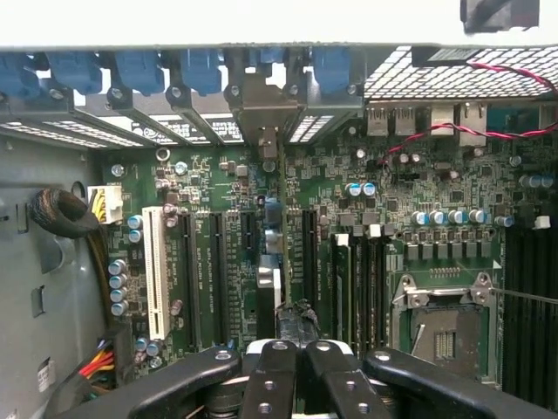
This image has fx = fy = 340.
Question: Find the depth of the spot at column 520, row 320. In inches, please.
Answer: 9.6

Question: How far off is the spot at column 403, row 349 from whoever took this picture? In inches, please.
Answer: 9.5

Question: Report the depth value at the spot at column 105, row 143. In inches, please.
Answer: 7.8

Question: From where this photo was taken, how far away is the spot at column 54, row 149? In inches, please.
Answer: 7.3

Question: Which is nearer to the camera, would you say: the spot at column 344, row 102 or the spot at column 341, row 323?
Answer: spot at column 344, row 102

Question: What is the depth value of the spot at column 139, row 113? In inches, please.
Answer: 5.0

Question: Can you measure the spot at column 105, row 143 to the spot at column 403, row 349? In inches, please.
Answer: 9.3

